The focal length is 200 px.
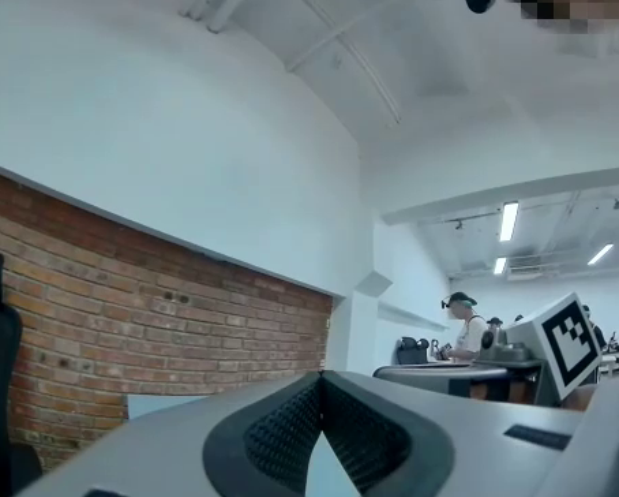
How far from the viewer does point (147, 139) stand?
2.280ft

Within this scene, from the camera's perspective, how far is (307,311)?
138.1 cm

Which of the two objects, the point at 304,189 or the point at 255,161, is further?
the point at 304,189

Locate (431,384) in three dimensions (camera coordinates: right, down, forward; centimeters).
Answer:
(8.9, 9.7, 11.7)

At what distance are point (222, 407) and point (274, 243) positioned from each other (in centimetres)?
105.9

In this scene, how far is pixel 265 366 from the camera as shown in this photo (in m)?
1.054

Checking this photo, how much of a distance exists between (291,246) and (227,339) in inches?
24.22

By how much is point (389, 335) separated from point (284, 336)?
168.0 centimetres

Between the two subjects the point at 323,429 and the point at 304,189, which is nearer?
the point at 323,429

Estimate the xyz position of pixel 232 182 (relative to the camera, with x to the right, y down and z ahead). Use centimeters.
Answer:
(-37.8, -33.1, 97.7)

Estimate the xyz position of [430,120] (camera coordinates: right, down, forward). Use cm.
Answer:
(111.4, -122.9, 163.7)

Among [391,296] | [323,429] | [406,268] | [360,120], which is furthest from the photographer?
[406,268]

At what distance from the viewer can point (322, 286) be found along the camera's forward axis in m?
1.333

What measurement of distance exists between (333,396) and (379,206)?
1764mm

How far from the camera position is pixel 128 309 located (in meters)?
0.655

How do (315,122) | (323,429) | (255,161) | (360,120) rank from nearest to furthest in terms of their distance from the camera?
(323,429) < (255,161) < (315,122) < (360,120)

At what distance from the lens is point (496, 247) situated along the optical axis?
3558 millimetres

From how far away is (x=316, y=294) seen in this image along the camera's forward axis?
1483mm

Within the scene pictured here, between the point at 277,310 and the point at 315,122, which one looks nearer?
the point at 277,310

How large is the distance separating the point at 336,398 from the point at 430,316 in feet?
13.408

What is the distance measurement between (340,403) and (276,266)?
1.026 meters

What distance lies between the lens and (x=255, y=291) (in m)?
1.121

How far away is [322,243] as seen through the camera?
140.5 centimetres
